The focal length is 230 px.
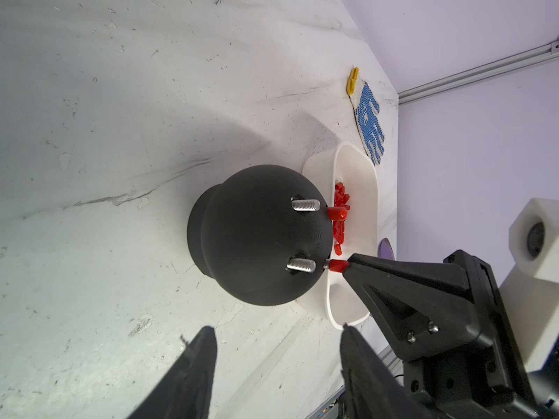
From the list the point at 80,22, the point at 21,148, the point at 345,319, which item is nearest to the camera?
the point at 21,148

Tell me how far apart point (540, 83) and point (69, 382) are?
3.269ft

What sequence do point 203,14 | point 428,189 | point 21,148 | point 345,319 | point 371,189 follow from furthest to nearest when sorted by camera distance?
1. point 428,189
2. point 371,189
3. point 345,319
4. point 203,14
5. point 21,148

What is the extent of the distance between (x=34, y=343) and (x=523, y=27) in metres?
0.943

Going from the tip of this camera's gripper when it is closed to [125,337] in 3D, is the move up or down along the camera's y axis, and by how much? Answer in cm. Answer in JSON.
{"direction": "down", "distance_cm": 4.5}

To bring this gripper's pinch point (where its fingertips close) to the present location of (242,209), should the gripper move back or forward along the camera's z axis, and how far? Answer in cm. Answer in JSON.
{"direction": "forward", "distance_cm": 7.4}

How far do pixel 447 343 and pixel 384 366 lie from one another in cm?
11.5

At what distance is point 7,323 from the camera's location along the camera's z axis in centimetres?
14.4

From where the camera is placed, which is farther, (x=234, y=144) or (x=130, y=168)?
(x=234, y=144)

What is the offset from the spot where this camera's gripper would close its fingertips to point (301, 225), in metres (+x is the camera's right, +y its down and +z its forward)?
(0.015, -0.039, 0.076)

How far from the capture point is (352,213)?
0.446 metres

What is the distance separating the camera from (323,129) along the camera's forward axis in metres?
0.414

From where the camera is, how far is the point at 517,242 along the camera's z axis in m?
0.141

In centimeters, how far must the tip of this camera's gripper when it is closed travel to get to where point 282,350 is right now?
26.1

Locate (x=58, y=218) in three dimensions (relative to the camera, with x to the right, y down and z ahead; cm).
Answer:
(-14.9, 0.6, 16.1)

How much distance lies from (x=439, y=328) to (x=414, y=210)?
0.688m

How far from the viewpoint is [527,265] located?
0.129 metres

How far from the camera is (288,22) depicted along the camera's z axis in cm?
34.7

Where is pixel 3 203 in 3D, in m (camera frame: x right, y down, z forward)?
(-0.166, -0.004, 0.143)

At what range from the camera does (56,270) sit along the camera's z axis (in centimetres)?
16.0

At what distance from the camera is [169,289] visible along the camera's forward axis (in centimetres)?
21.4

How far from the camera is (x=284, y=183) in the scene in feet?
0.590

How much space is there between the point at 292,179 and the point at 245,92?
0.156m

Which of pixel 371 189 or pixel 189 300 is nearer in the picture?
pixel 189 300

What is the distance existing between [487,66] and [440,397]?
2.753ft

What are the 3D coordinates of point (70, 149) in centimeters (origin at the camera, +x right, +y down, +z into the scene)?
(-14.6, -3.9, 16.6)
